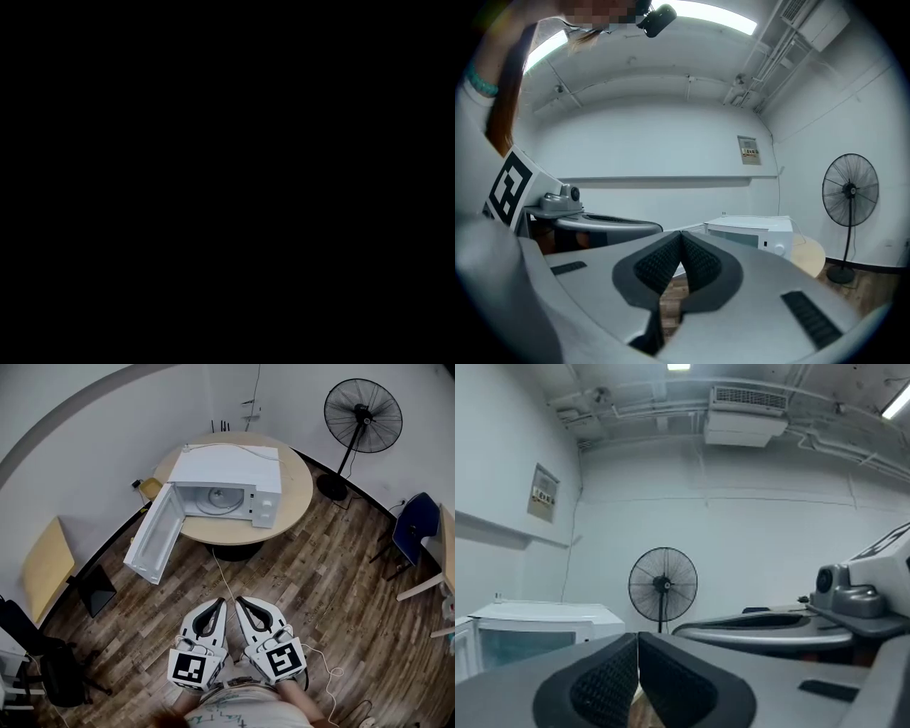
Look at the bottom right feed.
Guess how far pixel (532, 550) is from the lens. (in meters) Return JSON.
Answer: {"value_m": 1.385}
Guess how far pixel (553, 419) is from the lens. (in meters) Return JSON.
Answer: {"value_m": 1.476}
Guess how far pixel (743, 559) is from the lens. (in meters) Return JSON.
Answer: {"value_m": 2.194}
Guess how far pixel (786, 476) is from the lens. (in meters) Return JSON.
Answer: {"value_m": 2.419}
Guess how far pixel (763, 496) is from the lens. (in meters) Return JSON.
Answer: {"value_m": 2.349}
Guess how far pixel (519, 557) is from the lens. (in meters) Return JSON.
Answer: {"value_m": 1.291}
